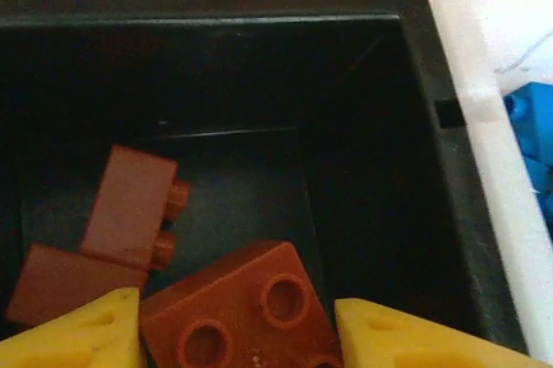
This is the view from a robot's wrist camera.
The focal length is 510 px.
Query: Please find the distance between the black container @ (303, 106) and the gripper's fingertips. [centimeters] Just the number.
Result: 8.6
